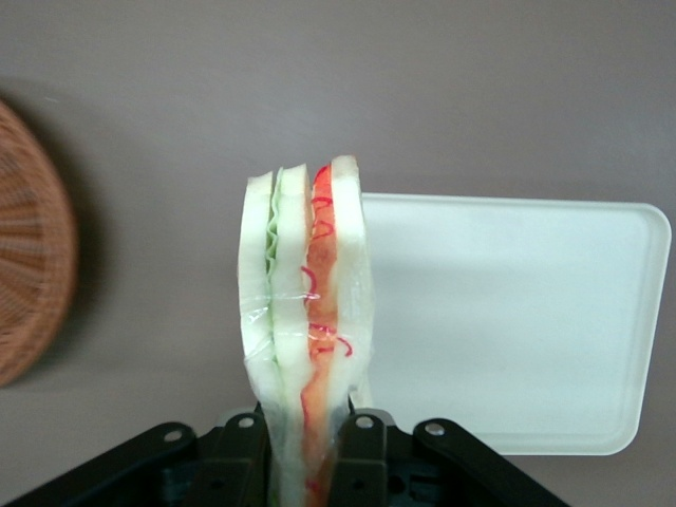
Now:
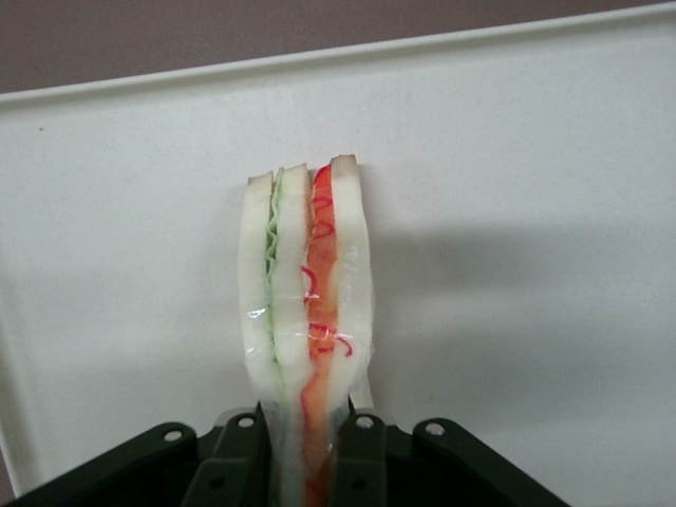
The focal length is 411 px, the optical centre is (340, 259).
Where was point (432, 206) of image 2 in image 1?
[522, 274]
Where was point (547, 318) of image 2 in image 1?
[566, 335]
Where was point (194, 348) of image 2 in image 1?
[389, 329]
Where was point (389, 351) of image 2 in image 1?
[488, 342]
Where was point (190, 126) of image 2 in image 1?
[414, 218]
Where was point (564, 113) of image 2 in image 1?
[588, 240]
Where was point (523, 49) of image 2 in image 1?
[575, 208]
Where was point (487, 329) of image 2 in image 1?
[537, 336]
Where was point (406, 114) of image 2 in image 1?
[518, 229]
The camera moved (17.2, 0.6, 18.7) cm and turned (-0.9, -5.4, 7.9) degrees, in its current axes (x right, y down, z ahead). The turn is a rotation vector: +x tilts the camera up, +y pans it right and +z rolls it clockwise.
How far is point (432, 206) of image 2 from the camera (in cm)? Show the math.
Match in image 1: (522, 274)
Lens distortion: small
With the camera's turn undone = (522, 274) rotated by (0.9, 5.4, -7.9) degrees = (570, 239)
Shift in x = 570 - 432 = 138 px
Pixels from centre = 570 - 340 = 230 px
Depth = (focal length · move right - pixels from centre · move ahead) / shift = (411 · 17.2 - 230 · 18.7) / 138 = (7069.2 - 4301) / 138 = 2768.2 / 138 = 20.1 cm
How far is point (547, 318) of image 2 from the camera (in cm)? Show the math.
Match in image 1: (566, 335)
Lens distortion: small
With the camera's turn undone = (566, 335) rotated by (0.9, 5.4, -7.9) degrees = (627, 296)
Shift in x = 627 - 547 = 80 px
Pixels from centre = 627 - 340 = 287 px
Depth = (focal length · move right - pixels from centre · move ahead) / shift = (411 · 17.2 - 287 · 18.7) / 80 = (7069.2 - 5366.9) / 80 = 1702.3 / 80 = 21.3 cm
